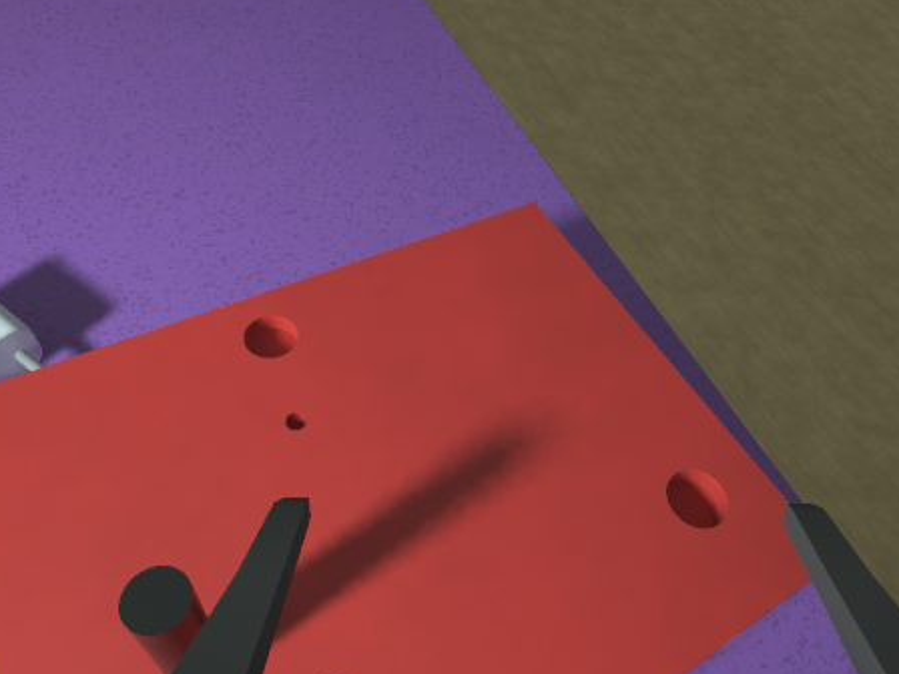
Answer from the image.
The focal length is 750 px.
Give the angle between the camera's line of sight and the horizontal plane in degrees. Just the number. 53
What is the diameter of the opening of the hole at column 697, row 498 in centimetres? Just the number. 1.9
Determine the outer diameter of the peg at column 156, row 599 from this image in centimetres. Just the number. 1.3
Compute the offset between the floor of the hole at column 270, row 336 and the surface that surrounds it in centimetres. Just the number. 0.7
